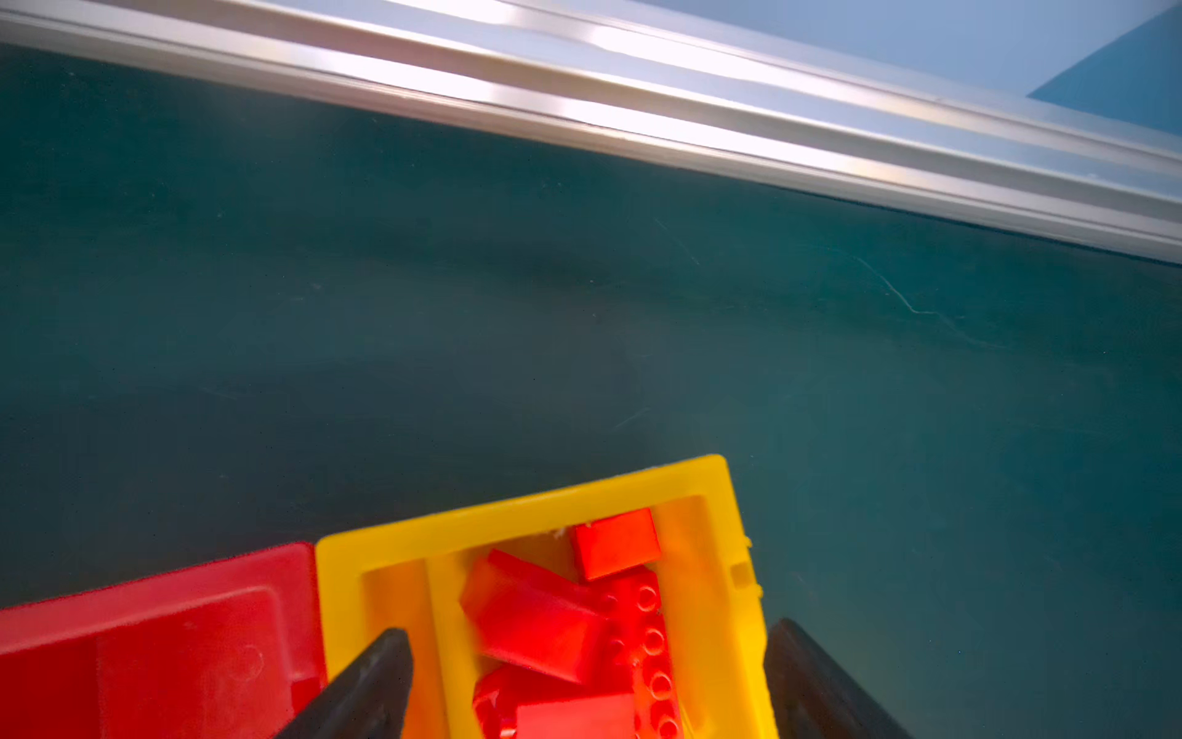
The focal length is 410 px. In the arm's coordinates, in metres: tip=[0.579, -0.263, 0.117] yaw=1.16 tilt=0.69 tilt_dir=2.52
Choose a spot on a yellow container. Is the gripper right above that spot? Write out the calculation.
Yellow container: pixel (708, 571)
Spot straight below the gripper: (555, 576)
Gap right in the picture ≈ 0.045 m
Gap up in the picture ≈ 0.004 m
Picture right, in the arm's axes = (cos(yaw), sin(yaw)) = (cos(1.16), sin(1.16)) = (0.399, 0.917)
Picture up, in the arm's axes = (-sin(yaw), cos(yaw)) = (-0.917, 0.399)
Move = gap right · picture right + gap up · picture up = 0.045 · (0.399, 0.917) + 0.004 · (-0.917, 0.399) = (0.014, 0.043) m
Goal = tip + move = (0.579, -0.263) + (0.014, 0.043) = (0.593, -0.220) m
Distance to move = √(0.014² + 0.043²) = 0.045 m
Lined up (within 0.02 m)? 0.045 ≥ 0.02, so no
